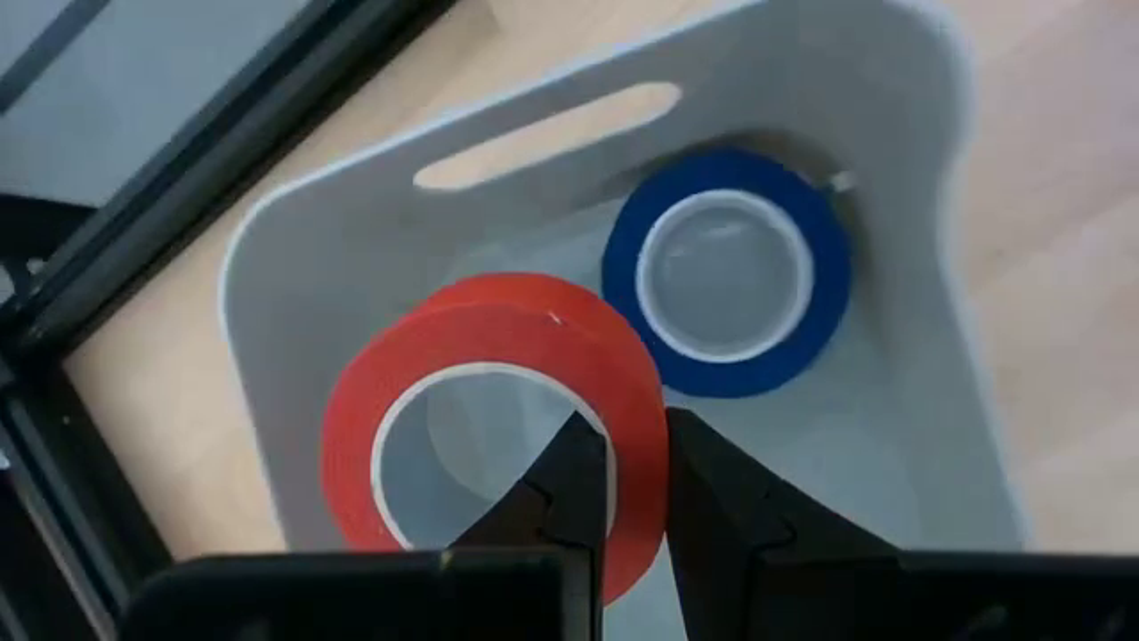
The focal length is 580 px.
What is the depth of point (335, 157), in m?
0.20
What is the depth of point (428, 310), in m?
0.09
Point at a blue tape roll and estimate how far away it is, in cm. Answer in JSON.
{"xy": [737, 170], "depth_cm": 13.7}
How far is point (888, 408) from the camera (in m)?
0.16
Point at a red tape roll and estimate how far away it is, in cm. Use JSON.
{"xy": [524, 321], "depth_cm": 8.6}
